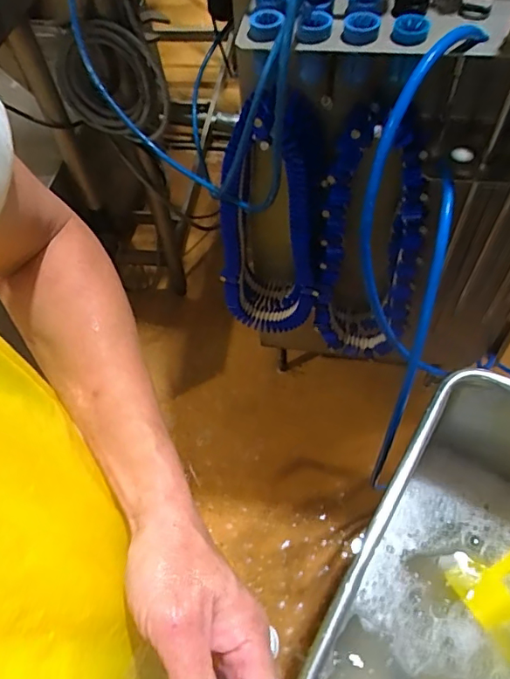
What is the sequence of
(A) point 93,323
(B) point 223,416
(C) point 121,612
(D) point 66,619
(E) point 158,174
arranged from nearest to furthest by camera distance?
(D) point 66,619 → (C) point 121,612 → (A) point 93,323 → (E) point 158,174 → (B) point 223,416

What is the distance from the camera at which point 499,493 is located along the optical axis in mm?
926

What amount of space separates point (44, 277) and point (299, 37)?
14.89 inches

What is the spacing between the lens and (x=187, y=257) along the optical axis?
1.816 meters

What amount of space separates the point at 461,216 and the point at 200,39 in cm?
211.8

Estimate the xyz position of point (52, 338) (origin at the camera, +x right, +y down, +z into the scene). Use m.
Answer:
(-0.143, -0.001, 0.356)

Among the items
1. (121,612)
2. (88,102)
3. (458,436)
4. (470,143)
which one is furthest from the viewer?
(88,102)

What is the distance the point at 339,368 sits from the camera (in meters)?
1.480

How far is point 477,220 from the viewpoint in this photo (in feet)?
2.429

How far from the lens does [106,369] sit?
13.60 inches

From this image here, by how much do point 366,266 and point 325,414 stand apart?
92.6 cm

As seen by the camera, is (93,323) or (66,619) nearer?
(66,619)

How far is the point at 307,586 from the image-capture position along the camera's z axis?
1.178 metres

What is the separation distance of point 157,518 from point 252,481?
3.611ft

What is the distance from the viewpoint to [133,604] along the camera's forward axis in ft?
0.888

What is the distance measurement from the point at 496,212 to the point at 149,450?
614 millimetres

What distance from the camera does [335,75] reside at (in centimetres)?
58.4

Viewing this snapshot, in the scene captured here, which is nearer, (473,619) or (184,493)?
(184,493)

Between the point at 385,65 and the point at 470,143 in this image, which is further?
the point at 470,143

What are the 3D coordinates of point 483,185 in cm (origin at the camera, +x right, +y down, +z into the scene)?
(29.5, -19.9, 65.1)

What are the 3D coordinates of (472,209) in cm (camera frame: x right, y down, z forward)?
(30.7, -18.3, 71.1)

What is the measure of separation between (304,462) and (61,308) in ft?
3.699

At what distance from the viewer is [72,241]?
368 millimetres
